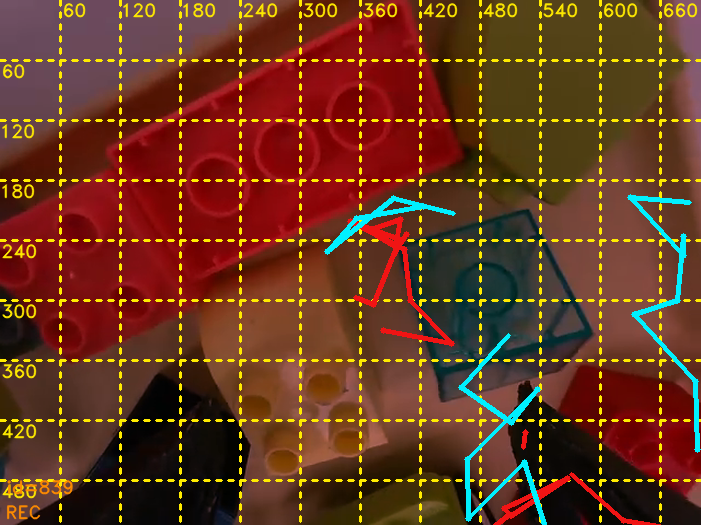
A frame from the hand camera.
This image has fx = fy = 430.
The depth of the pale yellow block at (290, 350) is 0.098 metres.
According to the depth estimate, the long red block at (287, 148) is 0.089 metres from the camera.
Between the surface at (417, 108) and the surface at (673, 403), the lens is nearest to the surface at (417, 108).
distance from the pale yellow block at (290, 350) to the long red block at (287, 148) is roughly 0.045 metres
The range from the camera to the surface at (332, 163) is 0.091 metres.
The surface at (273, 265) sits 0.106 metres from the camera.
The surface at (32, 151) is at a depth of 0.087 metres.
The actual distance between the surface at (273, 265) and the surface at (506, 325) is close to 0.057 metres.
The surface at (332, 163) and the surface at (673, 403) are 0.112 metres apart.
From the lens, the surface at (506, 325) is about 0.097 metres away.
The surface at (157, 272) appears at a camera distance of 0.089 metres.
